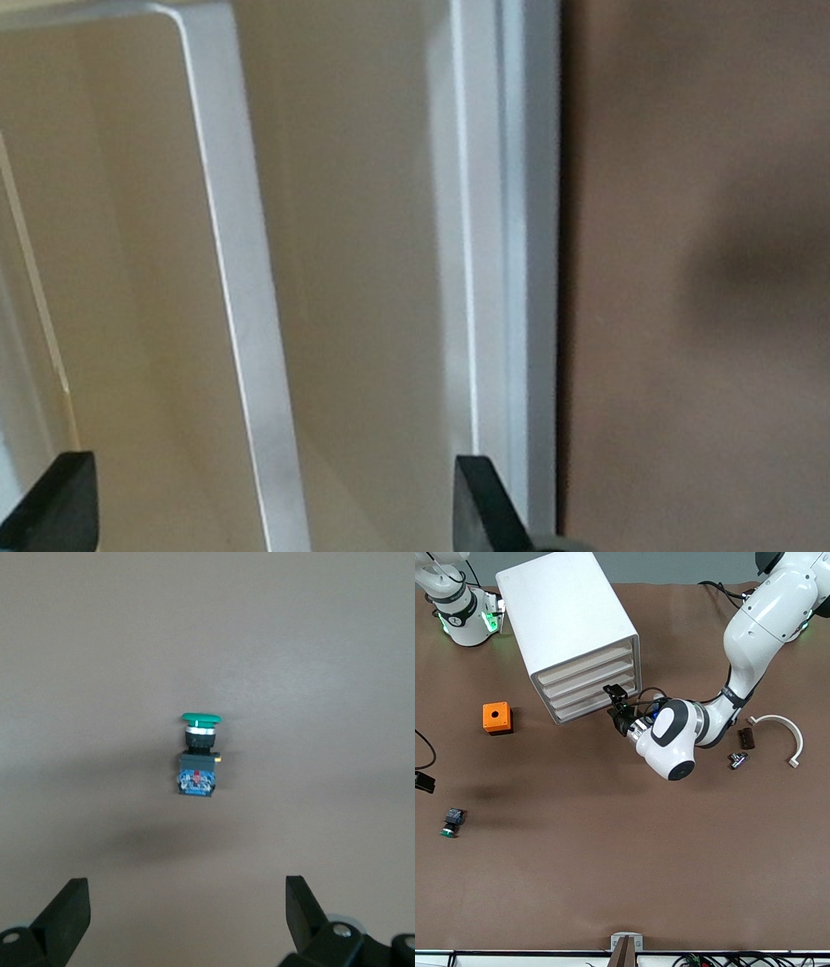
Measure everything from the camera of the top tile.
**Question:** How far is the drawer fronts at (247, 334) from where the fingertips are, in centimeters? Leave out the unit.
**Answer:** 3.9

